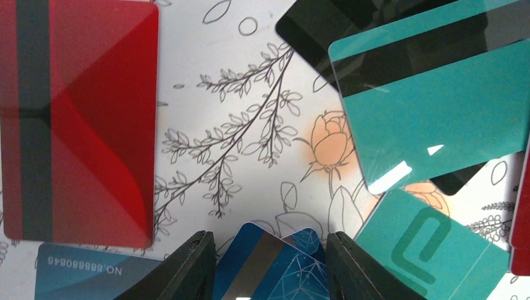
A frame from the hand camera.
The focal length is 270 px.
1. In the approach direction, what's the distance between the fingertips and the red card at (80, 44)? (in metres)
About 0.024 m, forward only.
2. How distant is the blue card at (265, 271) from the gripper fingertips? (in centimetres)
Around 0.9 cm to the blue card at (265, 271).
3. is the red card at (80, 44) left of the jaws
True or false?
True.
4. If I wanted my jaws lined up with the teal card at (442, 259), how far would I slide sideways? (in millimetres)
Just about 62 mm to the right.
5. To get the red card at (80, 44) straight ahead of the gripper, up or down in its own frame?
It's up.
